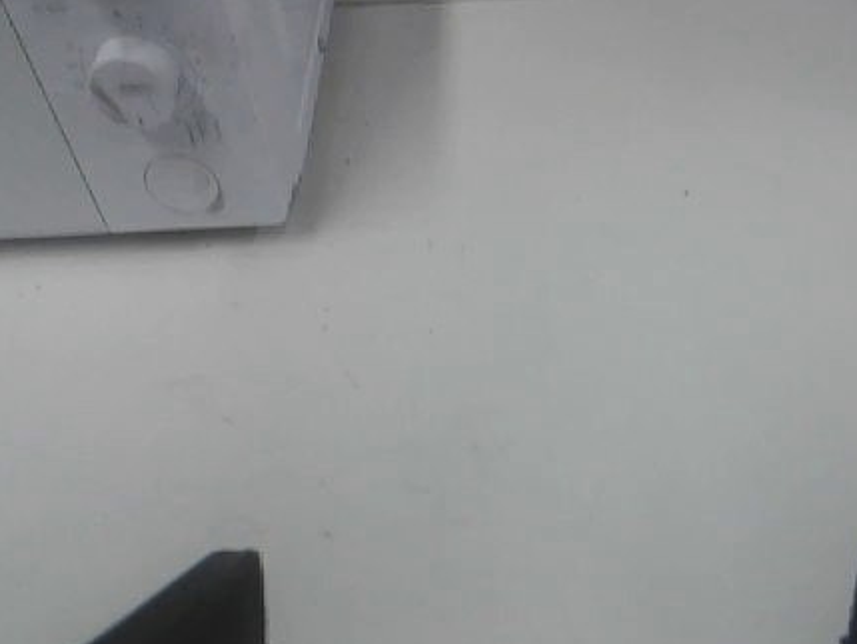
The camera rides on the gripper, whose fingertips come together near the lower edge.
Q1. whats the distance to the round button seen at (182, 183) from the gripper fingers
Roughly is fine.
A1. The fingertips are 17 in from the round button seen at (182, 183).

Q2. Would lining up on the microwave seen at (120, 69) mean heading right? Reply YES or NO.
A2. NO

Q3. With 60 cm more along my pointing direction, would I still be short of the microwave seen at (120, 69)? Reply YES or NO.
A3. NO

